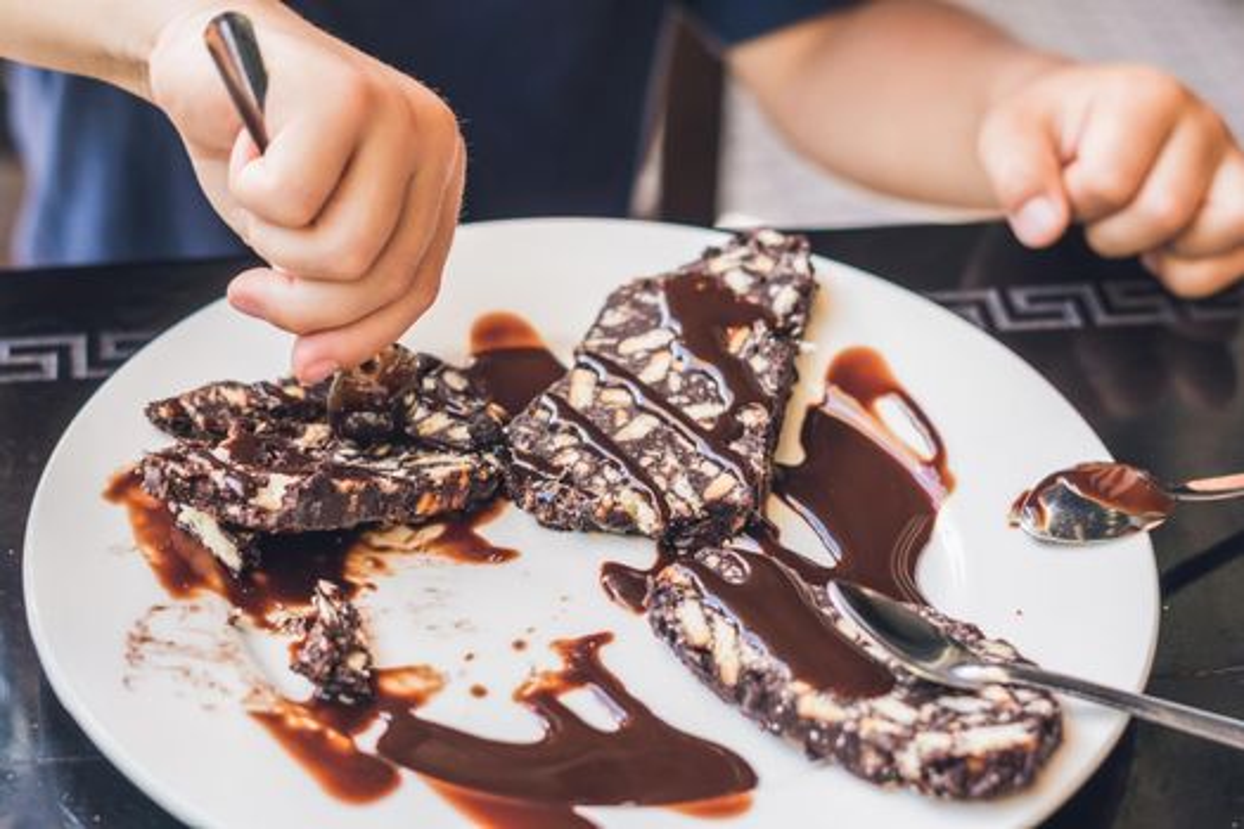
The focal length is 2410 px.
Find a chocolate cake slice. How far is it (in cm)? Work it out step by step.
Position in the image: (847, 688)
Edges: (652, 588), (1036, 768)
Apparent span = sqrt((1036 - 652)^2 + (768 - 588)^2) = 424 px
True span: about 9.0 cm
Depth = focal length * true span / apparent span = 2410 * 9.0 / 424 = 51.2 cm
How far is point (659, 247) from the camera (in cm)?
66.3
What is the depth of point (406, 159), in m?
0.52
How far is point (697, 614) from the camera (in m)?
0.53
